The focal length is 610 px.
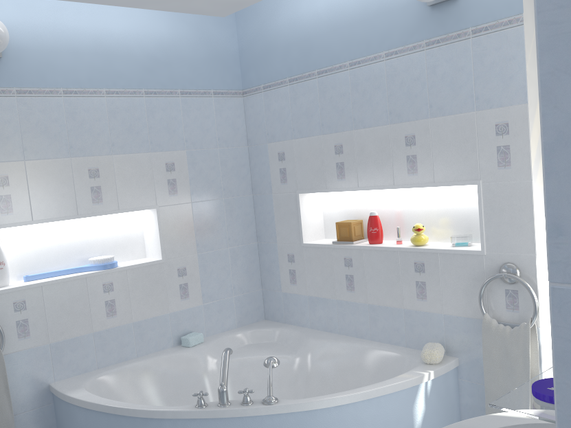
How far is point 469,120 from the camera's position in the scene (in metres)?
2.92

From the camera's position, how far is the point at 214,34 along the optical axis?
4.02 metres

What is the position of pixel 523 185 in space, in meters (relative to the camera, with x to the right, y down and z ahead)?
(1.06, -0.13, 2.76)

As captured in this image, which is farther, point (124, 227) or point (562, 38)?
point (124, 227)

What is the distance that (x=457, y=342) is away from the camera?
312 cm

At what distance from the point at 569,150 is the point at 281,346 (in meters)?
3.39

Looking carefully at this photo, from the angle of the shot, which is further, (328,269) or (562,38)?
(328,269)

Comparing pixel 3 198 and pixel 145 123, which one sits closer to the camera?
pixel 3 198

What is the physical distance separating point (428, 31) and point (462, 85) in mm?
334

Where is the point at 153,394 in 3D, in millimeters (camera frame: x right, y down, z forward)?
(-772, 1058, 3510)

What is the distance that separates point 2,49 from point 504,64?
238 centimetres

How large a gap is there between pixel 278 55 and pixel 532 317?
2146 mm

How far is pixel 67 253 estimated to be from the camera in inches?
139

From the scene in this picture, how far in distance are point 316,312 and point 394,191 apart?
3.06 feet

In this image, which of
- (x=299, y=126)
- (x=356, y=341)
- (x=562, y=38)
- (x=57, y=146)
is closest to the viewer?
(x=562, y=38)

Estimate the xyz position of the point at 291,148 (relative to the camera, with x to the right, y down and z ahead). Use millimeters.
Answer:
(38, -411, 3867)

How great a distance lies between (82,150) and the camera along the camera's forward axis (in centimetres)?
341

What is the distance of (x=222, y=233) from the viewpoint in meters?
4.04

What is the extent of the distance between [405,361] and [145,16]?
8.22 ft

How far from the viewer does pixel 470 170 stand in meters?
2.95

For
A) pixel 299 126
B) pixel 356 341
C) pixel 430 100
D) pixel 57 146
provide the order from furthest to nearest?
pixel 299 126, pixel 356 341, pixel 57 146, pixel 430 100

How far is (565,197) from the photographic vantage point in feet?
2.13

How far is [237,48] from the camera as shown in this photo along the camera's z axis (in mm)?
4141
